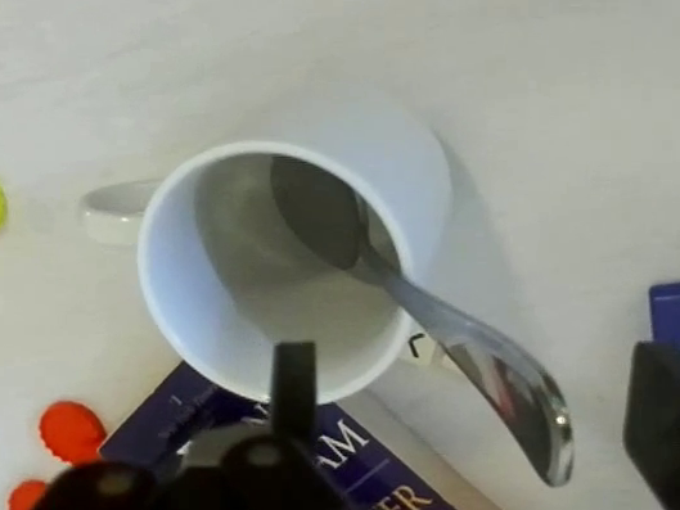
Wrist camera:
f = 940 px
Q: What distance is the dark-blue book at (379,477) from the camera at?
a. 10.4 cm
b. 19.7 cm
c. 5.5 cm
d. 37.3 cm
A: d. 37.3 cm
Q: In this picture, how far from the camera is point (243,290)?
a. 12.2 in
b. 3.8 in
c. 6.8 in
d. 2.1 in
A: a. 12.2 in
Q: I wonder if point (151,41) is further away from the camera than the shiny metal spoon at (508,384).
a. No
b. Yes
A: b. Yes
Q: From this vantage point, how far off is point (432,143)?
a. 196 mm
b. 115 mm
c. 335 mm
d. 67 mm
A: c. 335 mm
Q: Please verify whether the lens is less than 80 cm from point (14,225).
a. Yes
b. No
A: a. Yes
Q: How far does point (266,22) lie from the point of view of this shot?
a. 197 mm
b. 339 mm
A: b. 339 mm
